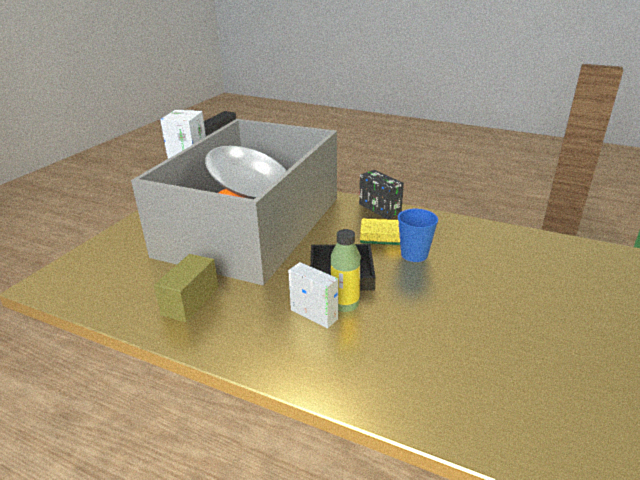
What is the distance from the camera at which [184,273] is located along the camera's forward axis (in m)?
0.85

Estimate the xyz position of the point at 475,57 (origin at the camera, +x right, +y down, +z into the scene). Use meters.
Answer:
(1.094, -1.284, 3.544)

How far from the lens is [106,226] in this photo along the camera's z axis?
8.376 ft

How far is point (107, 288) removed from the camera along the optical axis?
0.93 metres

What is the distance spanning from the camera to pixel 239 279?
94.2 centimetres

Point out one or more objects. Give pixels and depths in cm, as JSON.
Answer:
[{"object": "bottle", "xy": [346, 270], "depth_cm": 81.2}, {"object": "box", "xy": [314, 294], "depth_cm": 80.4}]

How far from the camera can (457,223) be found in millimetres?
1108

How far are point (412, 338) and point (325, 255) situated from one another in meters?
0.27

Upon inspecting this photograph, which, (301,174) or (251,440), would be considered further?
(251,440)

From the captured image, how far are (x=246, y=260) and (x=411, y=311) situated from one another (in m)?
0.31

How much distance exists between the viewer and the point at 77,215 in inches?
104.73

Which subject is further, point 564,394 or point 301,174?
point 301,174

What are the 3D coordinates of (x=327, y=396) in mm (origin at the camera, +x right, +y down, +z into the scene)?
(10, 218, 701)

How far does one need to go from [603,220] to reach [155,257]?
2.31 meters

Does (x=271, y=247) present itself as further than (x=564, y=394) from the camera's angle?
Yes

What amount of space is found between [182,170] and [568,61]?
312.3cm

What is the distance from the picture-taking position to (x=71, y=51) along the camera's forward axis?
322.4 cm

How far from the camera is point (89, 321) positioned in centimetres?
84.7
